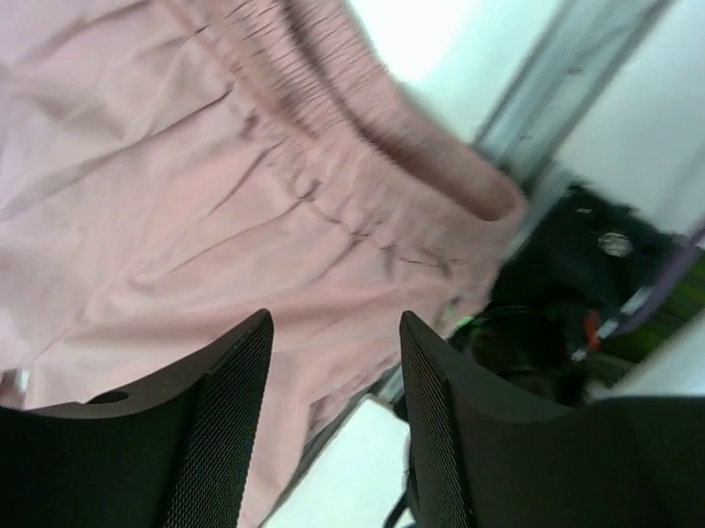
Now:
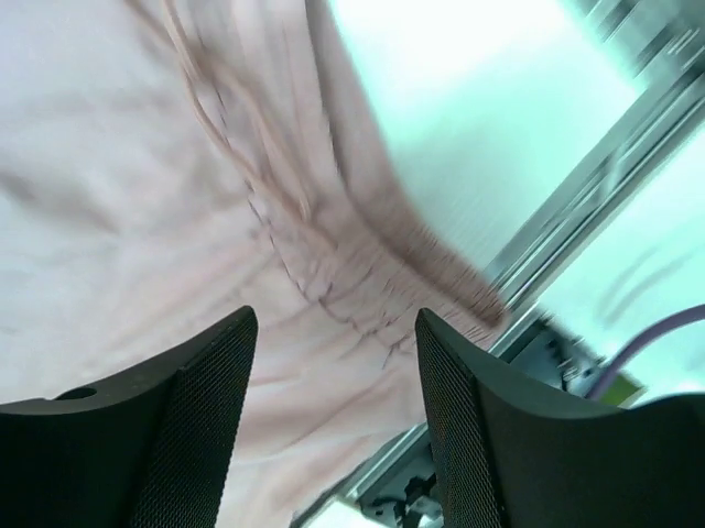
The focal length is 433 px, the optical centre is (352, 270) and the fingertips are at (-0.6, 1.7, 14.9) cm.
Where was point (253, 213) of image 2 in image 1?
[235, 111]
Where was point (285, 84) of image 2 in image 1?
out of view
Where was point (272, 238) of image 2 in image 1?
[256, 136]
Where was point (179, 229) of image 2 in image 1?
[176, 133]
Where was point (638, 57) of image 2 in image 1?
out of view
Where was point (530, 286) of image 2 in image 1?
[549, 150]
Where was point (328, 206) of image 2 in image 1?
[300, 95]
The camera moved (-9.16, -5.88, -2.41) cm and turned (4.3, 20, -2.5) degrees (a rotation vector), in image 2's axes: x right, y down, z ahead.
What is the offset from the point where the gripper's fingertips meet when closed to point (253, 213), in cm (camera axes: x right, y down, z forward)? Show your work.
Same point in image 1: (235, 111)
Lens distortion: small
Without the rotation = (235, 111) rotated by (-4.3, -20, 2.5) degrees = (62, 114)
Parallax in x = 62 - 253 = -191 px
Pixels from centre = 62 - 352 = -290 px
Depth = (focal length × move right - pixels from centre × move ahead) / parallax = (433 × (-9.16) - (-290) × (-2.41)) / (-191) = (-3966.28 - 698.9) / (-191) = -4665.18 / (-191) = 24.4 cm
Right of the camera = (x - centre x) × depth / focal length = (253 - 352) × 24.4 / 433 = -5.6 cm
Down from the camera = (y - centre y) × depth / focal length = (213 - 270) × 24.4 / 433 = -3.2 cm
Offset = (right, down, depth) - fingertips = (-5.6, -3.2, 24.4) - (-0.6, 1.7, 14.9) = (-5.0, -4.9, 9.5) cm
Between the fingers? no
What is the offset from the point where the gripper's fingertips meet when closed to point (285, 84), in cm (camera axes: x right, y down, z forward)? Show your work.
Same point in image 1: out of view, so can't triangulate
Estimated depth ≈ 21.4 cm
Right of the camera = (x - centre x) × depth / focal length = (285 - 352) × 21.4 / 433 = -3.3 cm
Down from the camera = (y - centre y) × depth / focal length = (84 - 270) × 21.4 / 433 = -9.2 cm
Offset = (right, down, depth) - fingertips = (-3.3, -9.2, 21.4) - (-0.6, 1.7, 14.9) = (-2.7, -10.9, 6.5) cm
Between the fingers? no
